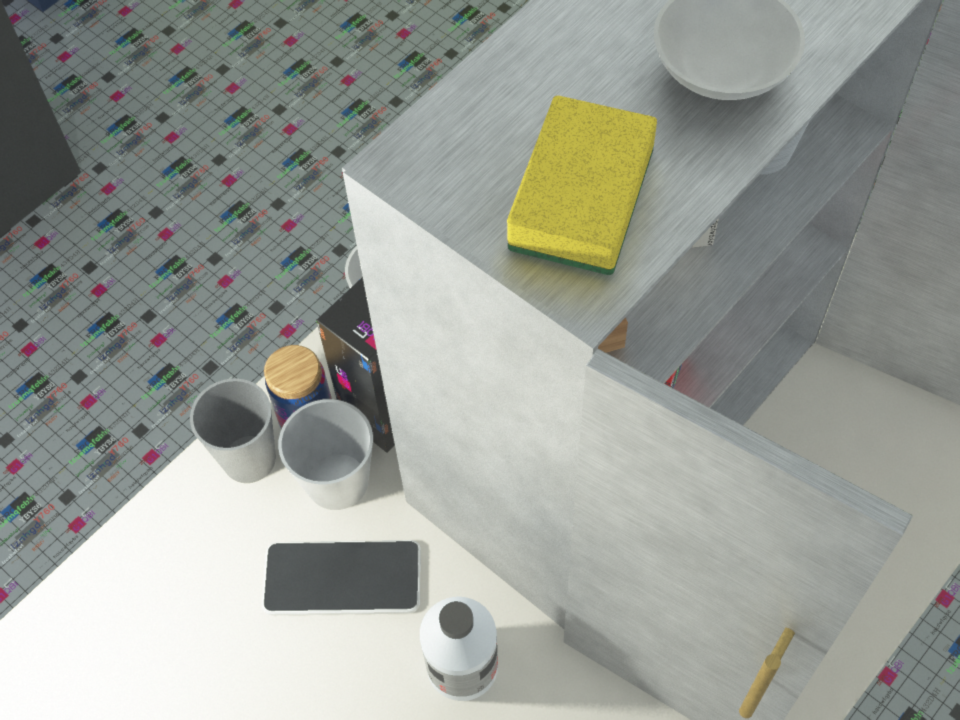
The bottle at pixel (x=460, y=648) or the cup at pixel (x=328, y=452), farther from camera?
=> The cup
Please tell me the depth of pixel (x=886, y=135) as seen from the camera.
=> 1.12 m
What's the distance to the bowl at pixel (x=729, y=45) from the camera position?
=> 0.93 m
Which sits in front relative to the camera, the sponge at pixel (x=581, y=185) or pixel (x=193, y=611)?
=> The sponge at pixel (x=581, y=185)
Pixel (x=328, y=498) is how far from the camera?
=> 1.31 m
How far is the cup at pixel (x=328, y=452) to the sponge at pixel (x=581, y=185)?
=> 0.62 m
